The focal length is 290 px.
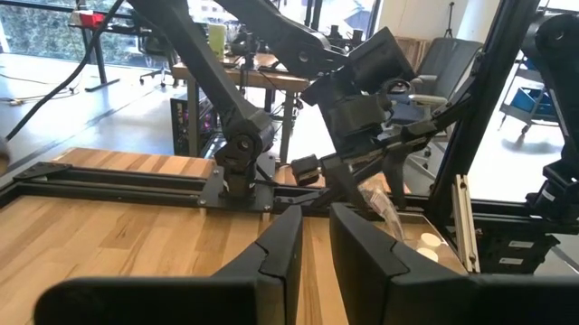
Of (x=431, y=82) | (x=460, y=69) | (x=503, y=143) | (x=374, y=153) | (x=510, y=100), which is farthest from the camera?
(x=510, y=100)

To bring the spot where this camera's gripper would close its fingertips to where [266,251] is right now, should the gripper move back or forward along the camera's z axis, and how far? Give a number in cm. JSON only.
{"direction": "back", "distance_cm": 4.1}

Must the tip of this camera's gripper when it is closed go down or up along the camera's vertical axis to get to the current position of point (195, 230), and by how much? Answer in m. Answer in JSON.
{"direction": "down", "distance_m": 0.084}

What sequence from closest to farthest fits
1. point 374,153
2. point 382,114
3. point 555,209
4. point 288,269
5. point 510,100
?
point 288,269, point 382,114, point 374,153, point 555,209, point 510,100

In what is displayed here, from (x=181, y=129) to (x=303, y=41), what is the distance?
2.18 metres

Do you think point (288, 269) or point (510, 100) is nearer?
point (288, 269)

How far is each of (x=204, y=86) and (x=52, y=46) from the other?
5.09 metres

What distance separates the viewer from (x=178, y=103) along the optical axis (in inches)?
90.28

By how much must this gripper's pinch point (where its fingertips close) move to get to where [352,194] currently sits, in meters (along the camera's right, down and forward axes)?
(0.064, 0.017, 0.246)

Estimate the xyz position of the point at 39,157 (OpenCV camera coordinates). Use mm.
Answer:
(-1955, -59, 2245)

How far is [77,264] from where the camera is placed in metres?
0.38

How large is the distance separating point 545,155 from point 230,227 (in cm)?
411.0

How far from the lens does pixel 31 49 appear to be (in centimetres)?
408.4

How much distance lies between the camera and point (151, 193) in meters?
0.51

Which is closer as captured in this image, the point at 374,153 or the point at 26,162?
the point at 374,153

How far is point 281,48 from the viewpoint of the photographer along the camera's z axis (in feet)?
1.27

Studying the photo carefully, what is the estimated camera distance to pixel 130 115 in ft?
10.63

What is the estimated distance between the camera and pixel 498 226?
528 millimetres

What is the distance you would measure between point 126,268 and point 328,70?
37.2 cm

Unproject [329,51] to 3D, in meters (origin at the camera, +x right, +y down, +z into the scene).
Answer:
(0.050, -0.148, 0.378)

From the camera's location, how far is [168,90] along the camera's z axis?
422.6 centimetres

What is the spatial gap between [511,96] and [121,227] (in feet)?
16.01

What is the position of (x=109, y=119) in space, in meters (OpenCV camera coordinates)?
(-1.911, -0.479, 3.045)

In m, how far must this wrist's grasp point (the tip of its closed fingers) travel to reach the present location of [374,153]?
0.28

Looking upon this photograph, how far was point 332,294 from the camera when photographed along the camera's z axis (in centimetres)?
37.7

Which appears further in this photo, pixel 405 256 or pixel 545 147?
pixel 545 147

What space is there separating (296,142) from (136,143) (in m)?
1.45
